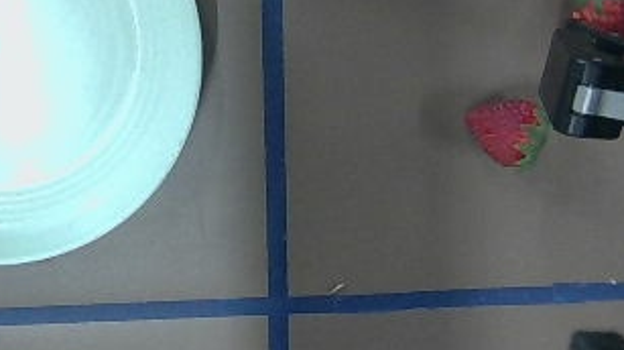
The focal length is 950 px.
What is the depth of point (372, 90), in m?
0.45
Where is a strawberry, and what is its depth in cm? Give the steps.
Pixel: (509, 127)
Edge pixels: (472, 133), (547, 133)
Apparent size = 547 - 472 = 75 px
True size ≈ 3.3 cm
Distance = focal length × true size / apparent size = 950 × 3.3 / 75 = 41.8 cm
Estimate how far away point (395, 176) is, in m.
0.46
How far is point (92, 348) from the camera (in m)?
0.48
